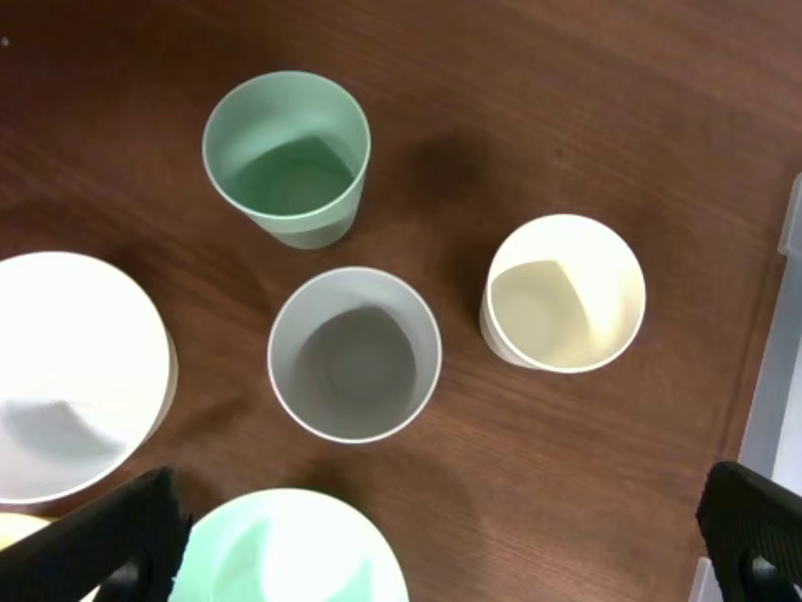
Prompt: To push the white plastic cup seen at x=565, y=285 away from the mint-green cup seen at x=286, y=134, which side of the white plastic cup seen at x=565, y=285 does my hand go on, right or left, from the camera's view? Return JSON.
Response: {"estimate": "left"}

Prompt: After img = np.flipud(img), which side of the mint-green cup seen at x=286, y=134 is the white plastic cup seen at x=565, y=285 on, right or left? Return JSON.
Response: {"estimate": "right"}

